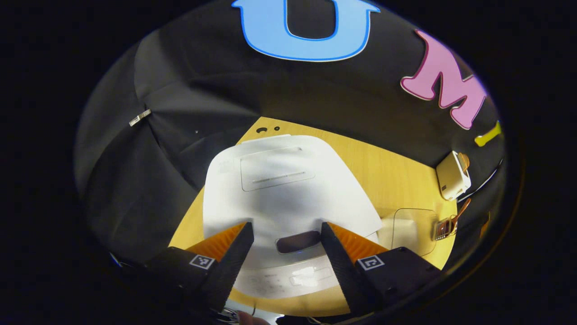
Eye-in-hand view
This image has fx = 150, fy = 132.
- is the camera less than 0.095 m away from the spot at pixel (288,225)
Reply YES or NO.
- NO
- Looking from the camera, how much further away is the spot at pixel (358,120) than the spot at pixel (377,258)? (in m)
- The gap is 0.372 m.
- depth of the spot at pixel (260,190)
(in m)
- 0.207 m or so.
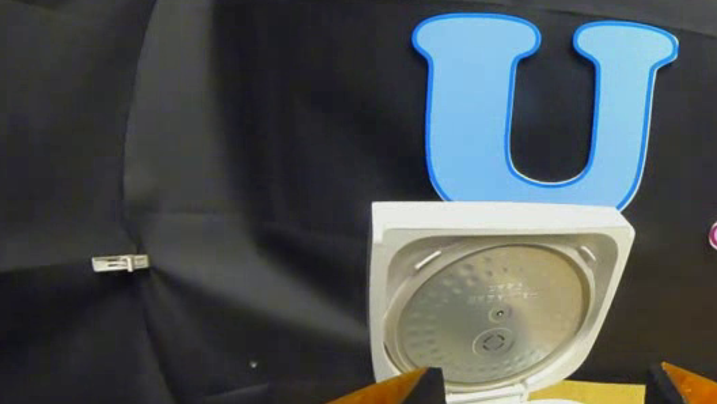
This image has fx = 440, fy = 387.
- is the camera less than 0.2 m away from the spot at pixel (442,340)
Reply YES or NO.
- NO
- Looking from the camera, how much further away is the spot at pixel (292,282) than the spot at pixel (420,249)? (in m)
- The gap is 0.434 m.
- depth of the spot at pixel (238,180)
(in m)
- 0.736 m or so.
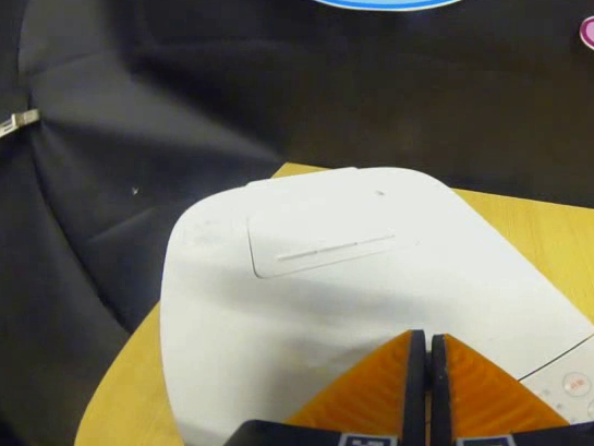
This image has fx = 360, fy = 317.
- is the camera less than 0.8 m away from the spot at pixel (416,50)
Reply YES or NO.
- YES
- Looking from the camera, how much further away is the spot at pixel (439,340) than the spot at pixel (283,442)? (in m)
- The gap is 0.060 m.
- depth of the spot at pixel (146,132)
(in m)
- 0.621 m or so.
